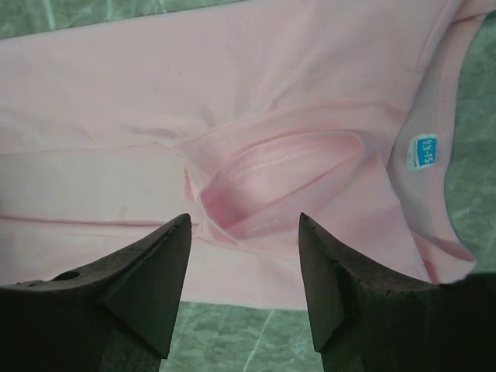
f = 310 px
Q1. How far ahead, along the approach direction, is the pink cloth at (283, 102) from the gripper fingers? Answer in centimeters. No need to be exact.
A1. Around 12cm to go.

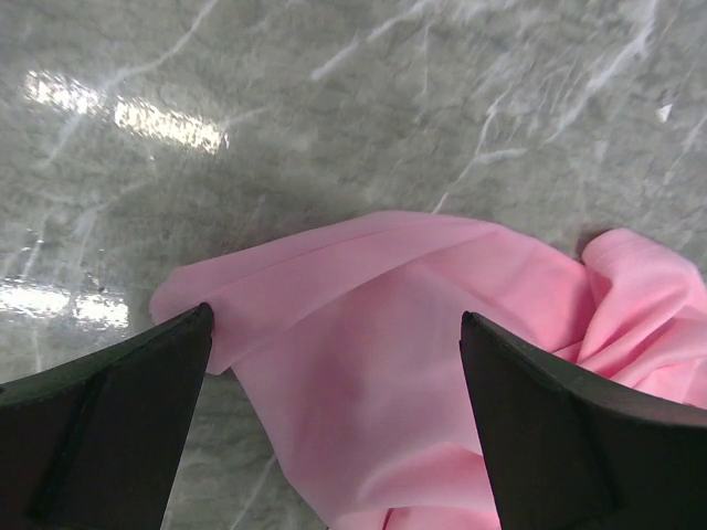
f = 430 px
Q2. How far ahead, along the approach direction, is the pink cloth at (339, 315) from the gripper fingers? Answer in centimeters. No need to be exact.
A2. Around 2cm to go.

